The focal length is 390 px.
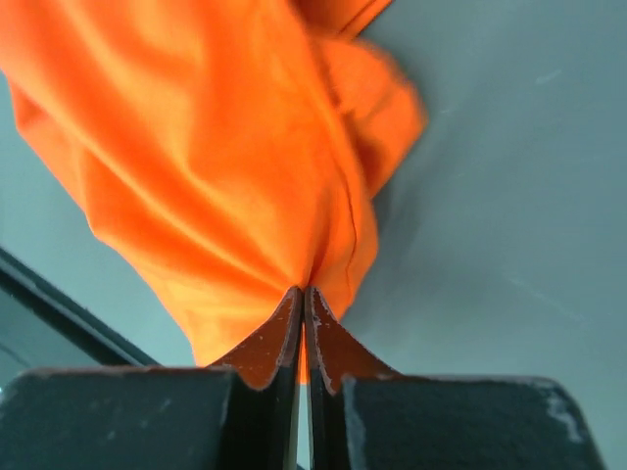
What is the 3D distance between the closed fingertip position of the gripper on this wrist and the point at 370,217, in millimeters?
40

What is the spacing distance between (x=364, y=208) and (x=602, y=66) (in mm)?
94

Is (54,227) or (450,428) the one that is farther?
(54,227)

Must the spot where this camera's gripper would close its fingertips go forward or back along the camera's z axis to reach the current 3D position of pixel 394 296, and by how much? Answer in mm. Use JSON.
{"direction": "forward", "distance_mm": 38}

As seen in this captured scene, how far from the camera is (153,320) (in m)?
0.259

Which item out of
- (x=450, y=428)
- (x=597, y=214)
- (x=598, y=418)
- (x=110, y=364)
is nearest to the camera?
(x=450, y=428)

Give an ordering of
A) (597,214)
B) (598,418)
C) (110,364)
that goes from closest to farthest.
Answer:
(597,214)
(598,418)
(110,364)

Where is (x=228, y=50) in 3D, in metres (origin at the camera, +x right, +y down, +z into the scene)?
(-0.032, -0.071, 0.143)

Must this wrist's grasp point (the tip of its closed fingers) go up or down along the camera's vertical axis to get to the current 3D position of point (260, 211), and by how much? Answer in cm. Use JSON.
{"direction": "up", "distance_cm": 3.0}

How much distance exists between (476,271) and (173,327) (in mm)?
190

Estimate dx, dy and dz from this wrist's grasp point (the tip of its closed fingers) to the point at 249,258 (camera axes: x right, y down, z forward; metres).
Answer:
(-0.021, -0.012, 0.002)

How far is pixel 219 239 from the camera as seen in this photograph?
0.497 ft

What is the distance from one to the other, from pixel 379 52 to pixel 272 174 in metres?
0.066

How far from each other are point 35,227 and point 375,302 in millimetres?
248

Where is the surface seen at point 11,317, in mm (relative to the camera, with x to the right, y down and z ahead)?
(-254, 67, 319)

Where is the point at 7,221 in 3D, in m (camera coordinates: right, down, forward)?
(-0.229, -0.012, 0.284)

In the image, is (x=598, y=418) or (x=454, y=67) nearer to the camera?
(x=454, y=67)

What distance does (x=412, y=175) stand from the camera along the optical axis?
165mm

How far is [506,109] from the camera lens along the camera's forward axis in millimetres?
144

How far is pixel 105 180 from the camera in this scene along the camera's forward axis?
165 millimetres

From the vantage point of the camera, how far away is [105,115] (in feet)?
0.504

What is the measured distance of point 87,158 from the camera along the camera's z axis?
6.48 inches

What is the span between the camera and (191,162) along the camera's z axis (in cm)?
14.6

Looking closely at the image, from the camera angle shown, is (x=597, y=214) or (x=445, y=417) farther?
(x=597, y=214)

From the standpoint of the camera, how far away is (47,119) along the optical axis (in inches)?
6.82

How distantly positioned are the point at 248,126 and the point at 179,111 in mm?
26

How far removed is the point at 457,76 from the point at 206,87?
9.6 cm
